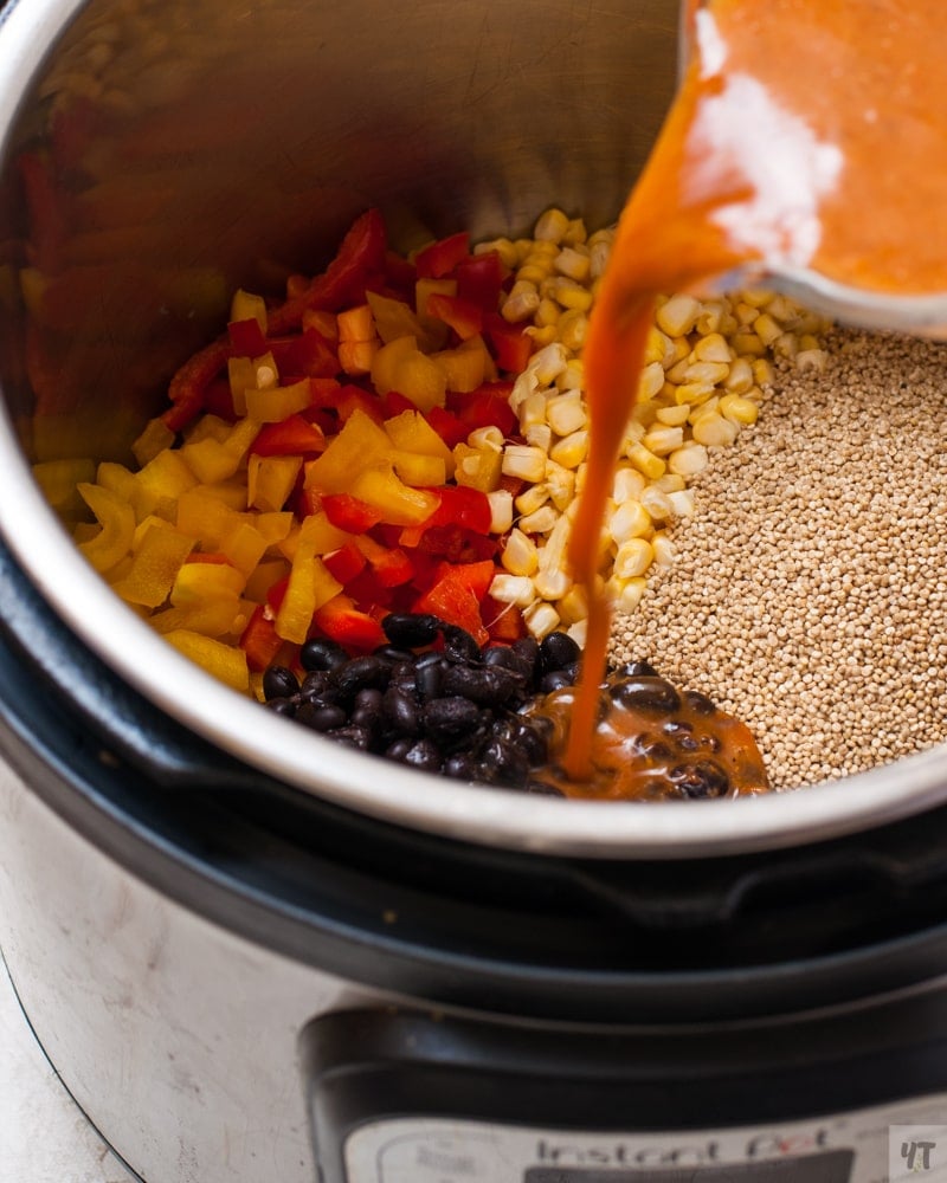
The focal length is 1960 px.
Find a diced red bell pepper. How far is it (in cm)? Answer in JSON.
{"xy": [339, 276], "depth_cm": 40.5}
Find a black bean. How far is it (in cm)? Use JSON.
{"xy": [482, 684], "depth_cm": 34.8}
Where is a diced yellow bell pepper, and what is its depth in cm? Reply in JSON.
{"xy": [304, 586], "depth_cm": 37.5}
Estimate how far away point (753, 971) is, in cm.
26.3
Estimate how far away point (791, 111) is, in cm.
29.7
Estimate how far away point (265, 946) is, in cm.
26.8
